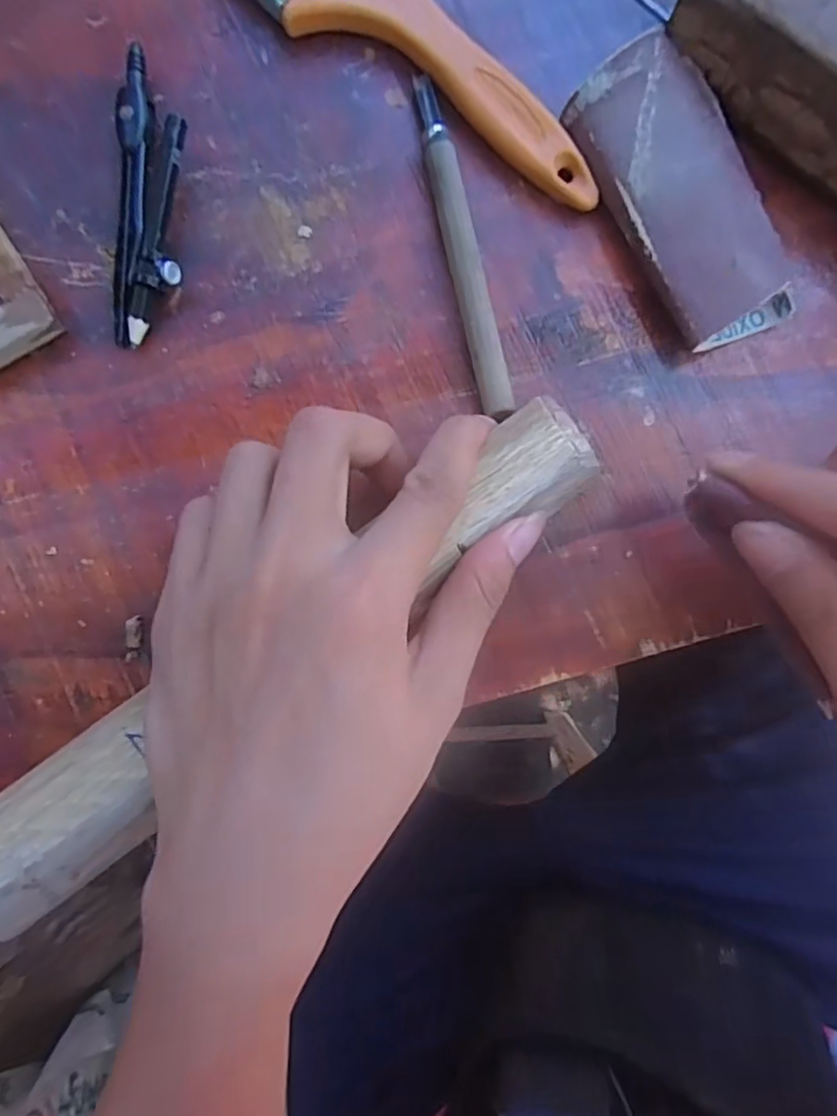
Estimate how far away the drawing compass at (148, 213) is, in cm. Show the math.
Edge pixels: (139, 44), (137, 348)
True size ~ 11.0 cm
Apparent size = sqrt((139 - 137)**2 + (348 - 44)**2) = 304 px
Focal length ~ 650 px
Distance from the camera = focal length * true size / apparent size = 650 * 11.0 / 304 = 23.5 cm
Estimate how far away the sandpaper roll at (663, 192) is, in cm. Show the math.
Edge pixels: (609, 57), (758, 332)
True size ~ 11.2 cm
Apparent size = sqrt((758 - 609)**2 + (332 - 57)**2) = 313 px
Distance from the camera = focal length * true size / apparent size = 650 * 11.2 / 313 = 23.3 cm
